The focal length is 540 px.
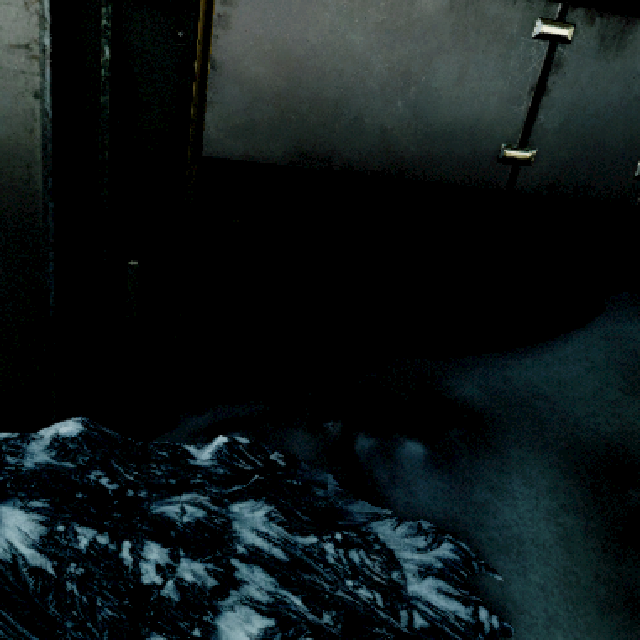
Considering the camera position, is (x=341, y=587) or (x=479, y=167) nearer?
(x=341, y=587)

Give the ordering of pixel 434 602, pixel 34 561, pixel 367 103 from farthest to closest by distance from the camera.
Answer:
pixel 367 103 → pixel 434 602 → pixel 34 561

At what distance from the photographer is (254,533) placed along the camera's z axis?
1.29m

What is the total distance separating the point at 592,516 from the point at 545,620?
338 millimetres

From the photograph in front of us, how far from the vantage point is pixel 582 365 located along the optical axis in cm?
216

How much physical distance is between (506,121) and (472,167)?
169mm

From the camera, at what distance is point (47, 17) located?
131cm

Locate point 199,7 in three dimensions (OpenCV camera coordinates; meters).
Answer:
(-0.33, -0.86, 1.39)

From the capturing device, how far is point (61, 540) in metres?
1.03

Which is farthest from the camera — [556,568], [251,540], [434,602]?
[556,568]

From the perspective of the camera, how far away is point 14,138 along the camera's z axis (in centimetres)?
143

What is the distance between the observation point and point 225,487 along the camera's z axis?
143 cm

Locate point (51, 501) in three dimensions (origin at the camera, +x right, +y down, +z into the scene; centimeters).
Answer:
(-56, 37, 110)

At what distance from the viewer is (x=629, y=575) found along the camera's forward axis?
1.46 meters

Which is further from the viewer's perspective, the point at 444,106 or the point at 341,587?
the point at 444,106

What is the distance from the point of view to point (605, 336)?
7.39 ft

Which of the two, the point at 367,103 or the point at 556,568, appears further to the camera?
the point at 367,103

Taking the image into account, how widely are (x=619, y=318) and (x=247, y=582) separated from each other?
6.11ft

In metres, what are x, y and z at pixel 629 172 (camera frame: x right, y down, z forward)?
(1.05, -0.52, 1.93)

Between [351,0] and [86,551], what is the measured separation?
1525 millimetres

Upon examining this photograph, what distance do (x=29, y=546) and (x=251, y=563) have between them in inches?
18.4

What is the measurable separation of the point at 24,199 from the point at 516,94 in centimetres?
155

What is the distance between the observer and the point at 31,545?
1012mm
